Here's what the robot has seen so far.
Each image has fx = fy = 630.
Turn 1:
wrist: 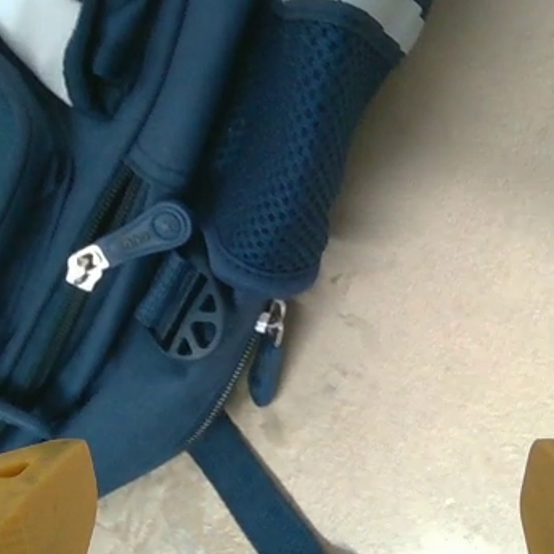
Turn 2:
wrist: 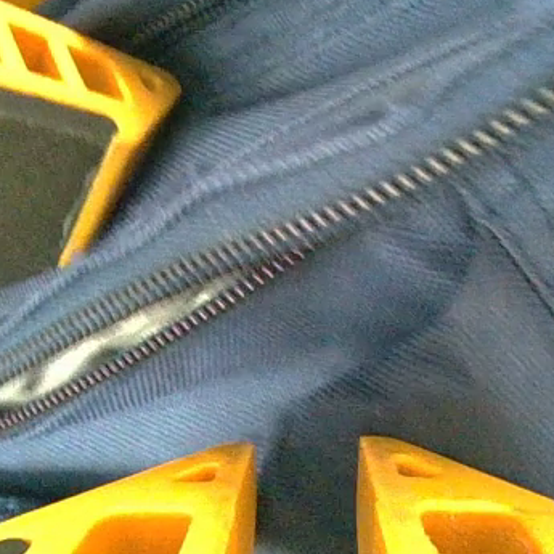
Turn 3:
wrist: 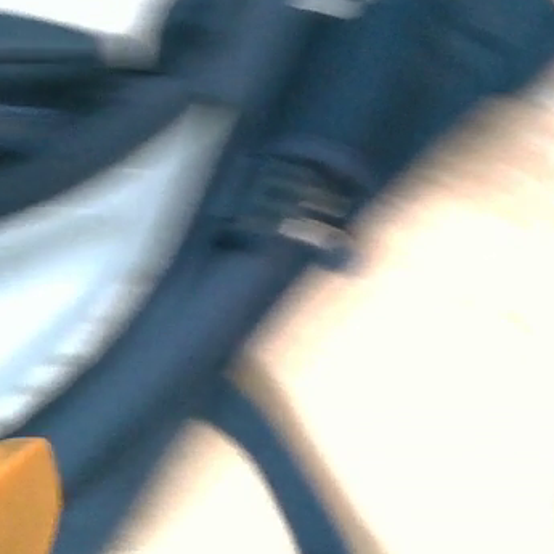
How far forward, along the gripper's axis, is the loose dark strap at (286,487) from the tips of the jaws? 0.115 m
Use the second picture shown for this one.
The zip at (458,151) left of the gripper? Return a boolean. false
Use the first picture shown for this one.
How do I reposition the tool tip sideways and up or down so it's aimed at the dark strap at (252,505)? 0.020 m left, then 0.108 m down
